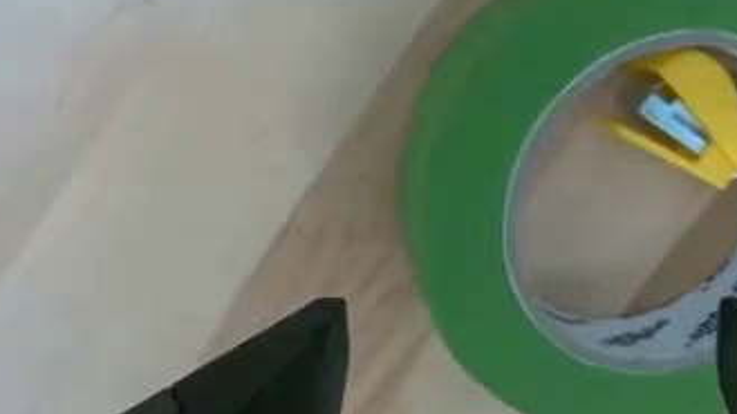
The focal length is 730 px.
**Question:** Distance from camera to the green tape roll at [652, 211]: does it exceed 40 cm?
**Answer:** no

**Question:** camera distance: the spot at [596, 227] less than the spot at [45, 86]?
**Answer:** no

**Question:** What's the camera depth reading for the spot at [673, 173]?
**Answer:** 17.9 cm

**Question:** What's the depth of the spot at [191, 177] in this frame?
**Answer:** 16.7 cm

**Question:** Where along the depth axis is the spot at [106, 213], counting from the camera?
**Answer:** 16.8 cm

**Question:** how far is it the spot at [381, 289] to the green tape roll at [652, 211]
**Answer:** 7.3 cm

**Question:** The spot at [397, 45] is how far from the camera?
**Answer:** 16.2 cm

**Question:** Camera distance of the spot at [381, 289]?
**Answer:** 18.1 cm

